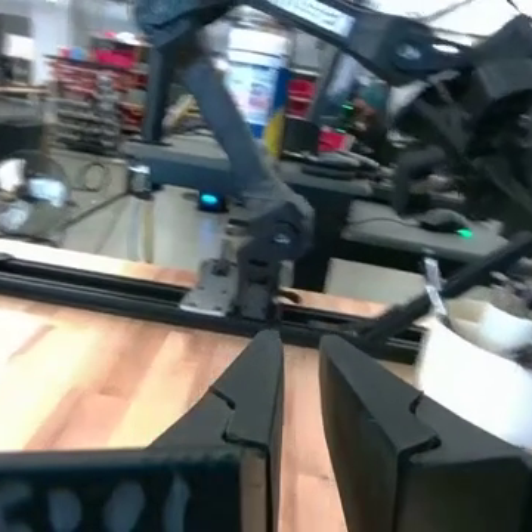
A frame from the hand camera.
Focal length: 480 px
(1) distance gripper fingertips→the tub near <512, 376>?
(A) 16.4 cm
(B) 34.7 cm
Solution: (B)
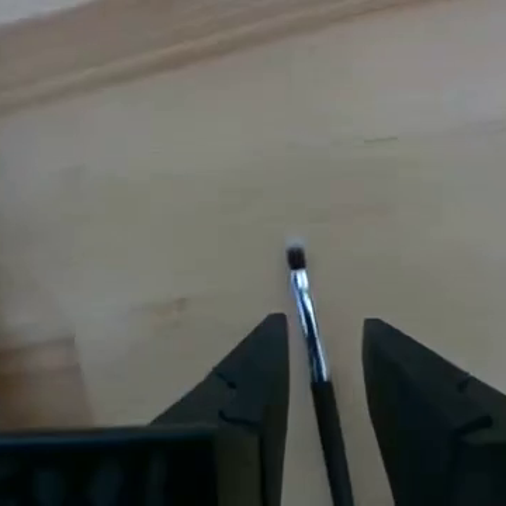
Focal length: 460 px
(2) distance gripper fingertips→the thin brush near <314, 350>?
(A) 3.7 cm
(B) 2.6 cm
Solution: (B)
